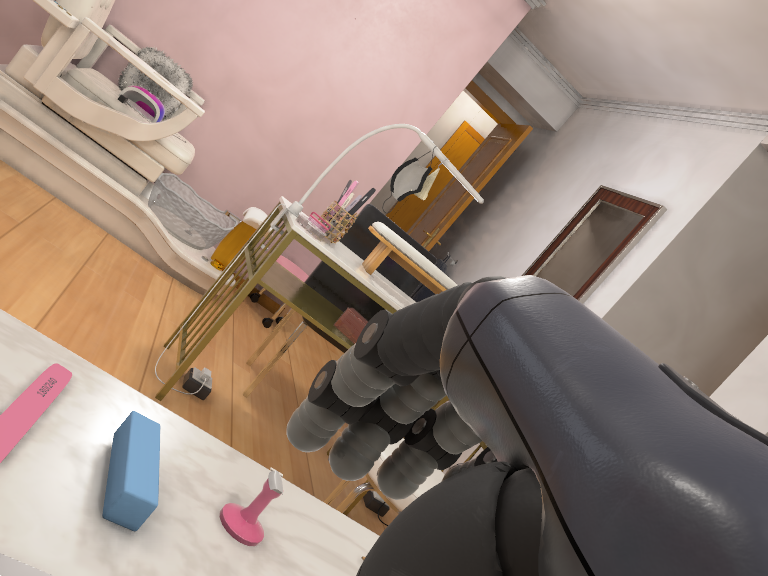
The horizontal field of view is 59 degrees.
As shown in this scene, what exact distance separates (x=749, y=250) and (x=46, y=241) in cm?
325.5

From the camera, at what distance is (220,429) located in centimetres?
244.7

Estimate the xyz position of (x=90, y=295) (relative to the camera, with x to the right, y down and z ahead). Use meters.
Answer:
(-1.140, 0.029, 2.611)

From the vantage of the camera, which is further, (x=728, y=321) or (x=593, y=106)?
(x=593, y=106)

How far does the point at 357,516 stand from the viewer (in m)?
2.650

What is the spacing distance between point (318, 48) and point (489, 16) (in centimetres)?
102.6

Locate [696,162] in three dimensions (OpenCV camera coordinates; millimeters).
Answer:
(1608, -646, 3458)

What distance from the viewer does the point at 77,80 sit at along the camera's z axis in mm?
3093

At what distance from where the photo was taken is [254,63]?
3757mm

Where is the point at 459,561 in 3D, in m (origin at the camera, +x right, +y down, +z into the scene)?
(0.011, 0.038, 0.094)

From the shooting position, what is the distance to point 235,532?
1.643 feet

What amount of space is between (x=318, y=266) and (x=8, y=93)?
1.624m

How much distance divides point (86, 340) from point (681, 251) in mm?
2674

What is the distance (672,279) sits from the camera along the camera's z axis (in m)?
3.310

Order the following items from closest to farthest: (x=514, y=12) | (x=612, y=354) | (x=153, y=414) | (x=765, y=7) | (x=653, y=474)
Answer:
(x=653, y=474), (x=612, y=354), (x=153, y=414), (x=765, y=7), (x=514, y=12)

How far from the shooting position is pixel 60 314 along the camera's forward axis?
2321mm

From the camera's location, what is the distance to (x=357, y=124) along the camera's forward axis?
3977 millimetres

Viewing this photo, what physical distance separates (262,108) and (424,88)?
960 mm

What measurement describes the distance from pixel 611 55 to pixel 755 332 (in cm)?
174.4

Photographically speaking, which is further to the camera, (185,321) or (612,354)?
(185,321)

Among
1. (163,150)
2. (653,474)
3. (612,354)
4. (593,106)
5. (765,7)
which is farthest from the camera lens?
(593,106)

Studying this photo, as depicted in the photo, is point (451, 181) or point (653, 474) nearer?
point (653, 474)

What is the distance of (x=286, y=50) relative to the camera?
12.369 feet
